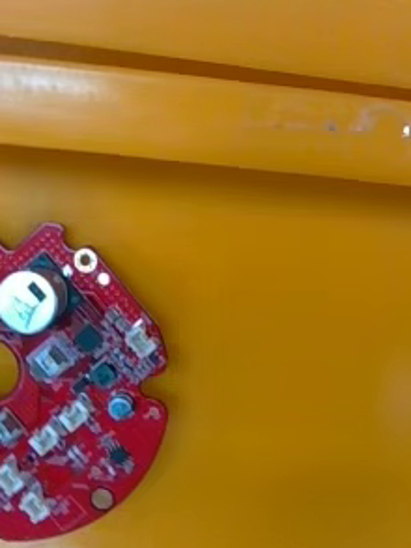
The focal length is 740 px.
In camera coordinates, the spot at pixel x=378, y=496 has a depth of 23.4 centimetres.
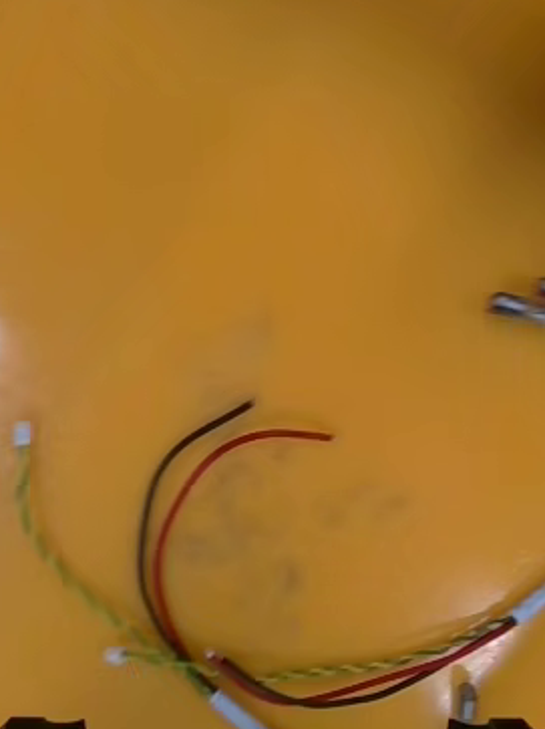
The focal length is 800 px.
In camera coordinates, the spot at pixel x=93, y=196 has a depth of 19.7 centimetres.
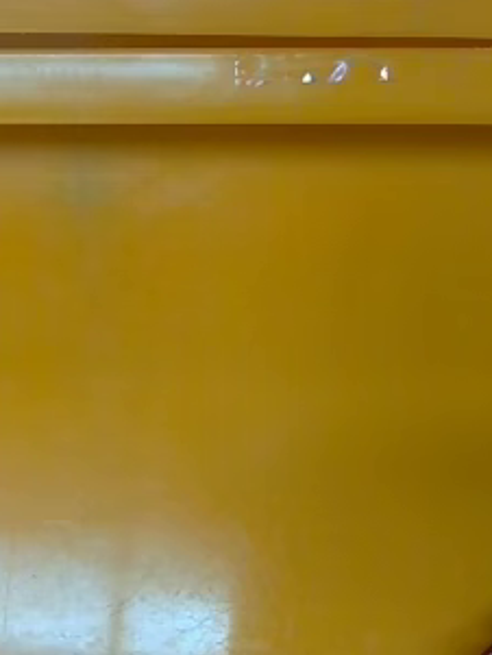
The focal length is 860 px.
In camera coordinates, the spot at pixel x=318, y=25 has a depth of 16.9 centimetres.
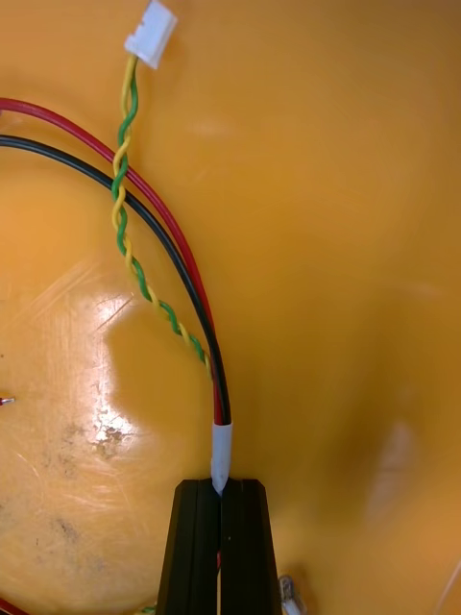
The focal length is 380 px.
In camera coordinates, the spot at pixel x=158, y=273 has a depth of 7.9 centimetres.
